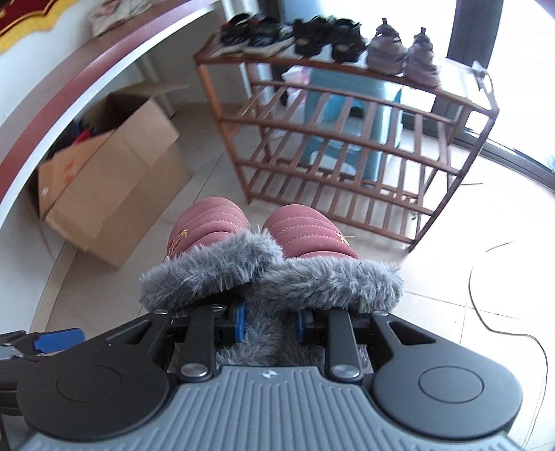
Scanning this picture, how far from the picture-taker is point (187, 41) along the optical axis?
101.8 centimetres

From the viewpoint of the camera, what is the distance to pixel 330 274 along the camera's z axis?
0.303ft

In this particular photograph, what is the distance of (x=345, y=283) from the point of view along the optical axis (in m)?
0.090

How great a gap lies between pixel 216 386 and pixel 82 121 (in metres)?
1.186

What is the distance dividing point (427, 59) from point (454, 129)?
327 millimetres

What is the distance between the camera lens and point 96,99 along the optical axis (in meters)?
1.019

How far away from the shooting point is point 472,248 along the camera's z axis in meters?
0.843

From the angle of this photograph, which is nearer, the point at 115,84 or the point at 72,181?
the point at 72,181

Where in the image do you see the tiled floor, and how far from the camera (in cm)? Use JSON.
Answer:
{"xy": [434, 278], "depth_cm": 83.0}

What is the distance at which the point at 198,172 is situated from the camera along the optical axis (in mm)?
1264

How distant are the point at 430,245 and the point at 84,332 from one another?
154.7cm

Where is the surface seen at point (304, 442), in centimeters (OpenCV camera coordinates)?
(0.6, 3.9, 3.7)

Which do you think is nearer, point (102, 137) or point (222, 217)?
point (222, 217)

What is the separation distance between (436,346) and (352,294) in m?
0.036

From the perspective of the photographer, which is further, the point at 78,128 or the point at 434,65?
the point at 78,128

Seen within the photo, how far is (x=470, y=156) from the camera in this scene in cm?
47.1

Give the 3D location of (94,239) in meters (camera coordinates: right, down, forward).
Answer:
(-0.631, 0.027, 0.792)

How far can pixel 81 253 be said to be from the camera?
3.815 feet
